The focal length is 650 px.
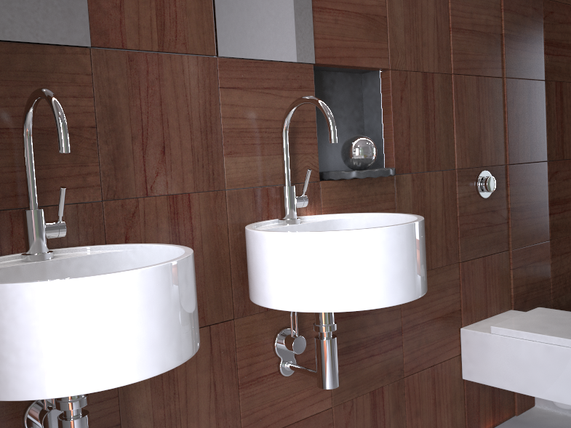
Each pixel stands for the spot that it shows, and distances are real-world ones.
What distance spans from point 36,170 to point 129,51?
1.08ft

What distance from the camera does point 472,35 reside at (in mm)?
2211

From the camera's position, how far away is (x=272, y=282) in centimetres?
137

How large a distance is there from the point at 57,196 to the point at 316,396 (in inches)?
35.5

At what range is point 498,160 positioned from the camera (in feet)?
7.66

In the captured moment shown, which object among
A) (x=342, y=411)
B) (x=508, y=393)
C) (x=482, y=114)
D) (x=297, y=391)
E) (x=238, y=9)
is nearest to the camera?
(x=238, y=9)

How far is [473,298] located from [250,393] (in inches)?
38.9

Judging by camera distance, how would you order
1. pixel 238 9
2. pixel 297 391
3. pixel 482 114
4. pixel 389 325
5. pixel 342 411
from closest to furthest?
pixel 238 9 < pixel 297 391 < pixel 342 411 < pixel 389 325 < pixel 482 114

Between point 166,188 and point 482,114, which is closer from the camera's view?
point 166,188

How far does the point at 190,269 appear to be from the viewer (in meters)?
1.08

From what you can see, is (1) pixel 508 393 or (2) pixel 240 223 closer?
(2) pixel 240 223

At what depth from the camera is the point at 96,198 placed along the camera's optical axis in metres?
1.34

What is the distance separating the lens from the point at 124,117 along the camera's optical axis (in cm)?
138

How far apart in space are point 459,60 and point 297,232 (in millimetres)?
1155

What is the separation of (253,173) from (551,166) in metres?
1.48

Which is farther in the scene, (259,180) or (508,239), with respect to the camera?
(508,239)

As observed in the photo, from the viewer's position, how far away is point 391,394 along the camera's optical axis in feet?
6.49

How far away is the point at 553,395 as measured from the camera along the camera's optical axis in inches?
77.5

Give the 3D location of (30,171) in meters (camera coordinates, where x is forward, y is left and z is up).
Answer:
(1.20, 0.47, 0.08)

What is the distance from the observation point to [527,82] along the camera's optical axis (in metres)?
2.44

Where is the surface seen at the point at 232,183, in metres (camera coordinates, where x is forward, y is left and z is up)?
(1.57, 0.13, 0.07)

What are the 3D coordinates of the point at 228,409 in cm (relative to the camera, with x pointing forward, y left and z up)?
(158, 14, -48)

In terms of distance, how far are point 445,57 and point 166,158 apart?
1.11m
